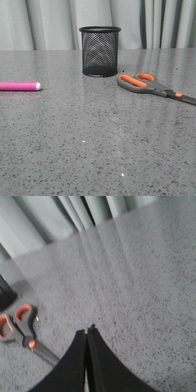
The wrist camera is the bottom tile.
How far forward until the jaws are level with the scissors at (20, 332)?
18 centimeters
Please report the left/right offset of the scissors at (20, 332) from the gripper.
11 centimeters to the left
